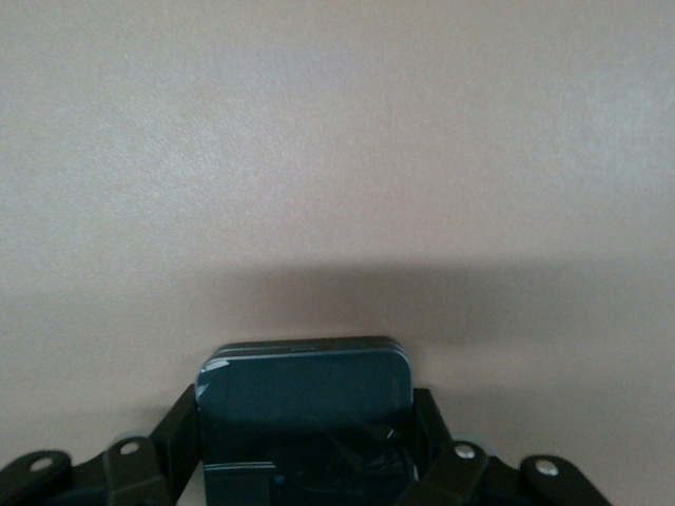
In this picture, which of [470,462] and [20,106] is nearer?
[470,462]

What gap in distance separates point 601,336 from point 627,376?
2.0cm

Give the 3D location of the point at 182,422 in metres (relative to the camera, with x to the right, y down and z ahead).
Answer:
(-0.049, 0.053, 0.127)

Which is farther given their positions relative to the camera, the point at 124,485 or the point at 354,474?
the point at 354,474

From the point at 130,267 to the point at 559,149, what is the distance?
164 millimetres

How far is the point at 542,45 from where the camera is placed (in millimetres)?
149

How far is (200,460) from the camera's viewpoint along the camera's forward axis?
144 millimetres

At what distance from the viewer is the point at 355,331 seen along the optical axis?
152 mm

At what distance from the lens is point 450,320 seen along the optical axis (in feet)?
0.504

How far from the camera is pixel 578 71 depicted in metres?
0.150

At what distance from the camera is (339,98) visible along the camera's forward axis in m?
0.147

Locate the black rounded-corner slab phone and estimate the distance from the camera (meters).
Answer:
[307,406], 0.136 meters

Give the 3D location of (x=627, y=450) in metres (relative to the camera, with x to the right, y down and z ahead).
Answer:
(0.114, 0.078, 0.161)

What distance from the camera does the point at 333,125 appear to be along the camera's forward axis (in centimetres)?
14.7

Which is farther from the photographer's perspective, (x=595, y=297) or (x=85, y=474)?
(x=595, y=297)

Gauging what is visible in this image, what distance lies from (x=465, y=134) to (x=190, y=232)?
10.6 cm

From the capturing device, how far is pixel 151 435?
0.118 meters

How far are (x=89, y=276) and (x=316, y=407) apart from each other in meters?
0.094
